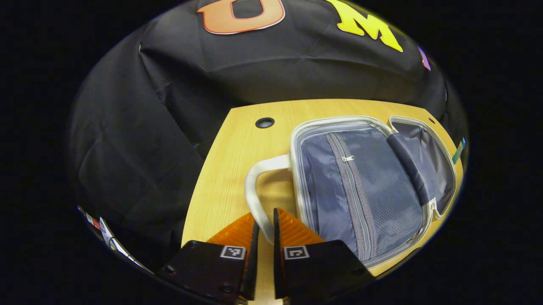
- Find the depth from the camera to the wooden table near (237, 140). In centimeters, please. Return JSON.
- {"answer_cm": 30.3}
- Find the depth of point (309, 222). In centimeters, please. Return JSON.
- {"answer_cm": 13.0}
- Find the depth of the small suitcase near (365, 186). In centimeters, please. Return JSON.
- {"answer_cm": 15.0}
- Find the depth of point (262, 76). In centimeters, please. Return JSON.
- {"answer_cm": 35.5}
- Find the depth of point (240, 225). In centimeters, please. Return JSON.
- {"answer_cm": 10.5}
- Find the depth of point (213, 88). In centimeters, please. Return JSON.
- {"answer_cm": 37.6}
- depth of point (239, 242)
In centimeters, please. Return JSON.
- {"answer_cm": 7.8}
